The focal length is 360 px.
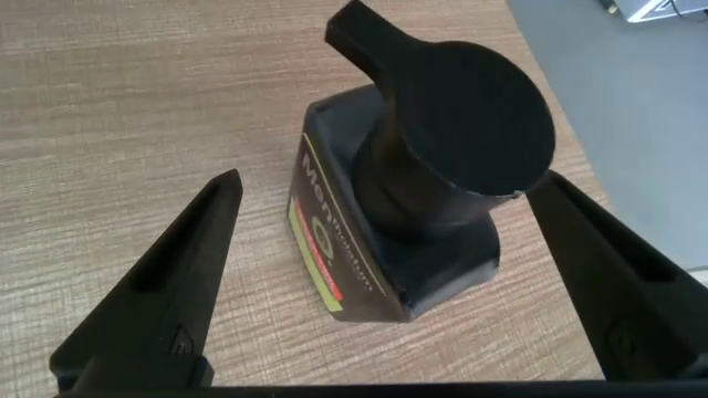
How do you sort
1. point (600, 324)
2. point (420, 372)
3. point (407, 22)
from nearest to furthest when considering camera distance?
point (600, 324)
point (420, 372)
point (407, 22)

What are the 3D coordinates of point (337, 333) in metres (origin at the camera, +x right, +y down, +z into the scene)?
(-0.007, 0.061, 0.161)

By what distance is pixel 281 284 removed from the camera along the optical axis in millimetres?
162

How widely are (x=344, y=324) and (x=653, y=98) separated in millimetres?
1882

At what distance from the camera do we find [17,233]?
0.144 meters

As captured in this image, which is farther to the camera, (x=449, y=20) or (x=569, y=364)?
(x=449, y=20)

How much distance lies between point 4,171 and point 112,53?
0.074 m

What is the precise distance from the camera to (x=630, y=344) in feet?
0.241

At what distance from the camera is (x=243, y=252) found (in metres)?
0.163

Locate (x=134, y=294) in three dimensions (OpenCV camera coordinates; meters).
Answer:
(-0.044, 0.020, 0.072)

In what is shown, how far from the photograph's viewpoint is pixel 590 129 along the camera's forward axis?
4.413 ft

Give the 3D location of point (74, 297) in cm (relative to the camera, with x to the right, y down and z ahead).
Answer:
(-11.1, 4.0, 14.1)

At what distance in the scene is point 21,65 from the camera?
16.8cm

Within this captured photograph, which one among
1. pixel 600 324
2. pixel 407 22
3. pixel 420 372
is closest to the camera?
pixel 600 324

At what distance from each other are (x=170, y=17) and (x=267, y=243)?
0.457 ft

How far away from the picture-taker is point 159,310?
69mm

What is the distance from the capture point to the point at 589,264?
8.7cm

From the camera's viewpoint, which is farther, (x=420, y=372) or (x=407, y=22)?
(x=407, y=22)

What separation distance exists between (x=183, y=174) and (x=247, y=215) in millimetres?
36

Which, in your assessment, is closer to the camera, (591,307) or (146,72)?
(591,307)

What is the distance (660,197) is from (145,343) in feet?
5.626

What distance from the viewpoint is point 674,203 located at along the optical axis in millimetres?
1318

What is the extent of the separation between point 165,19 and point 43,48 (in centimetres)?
5.9
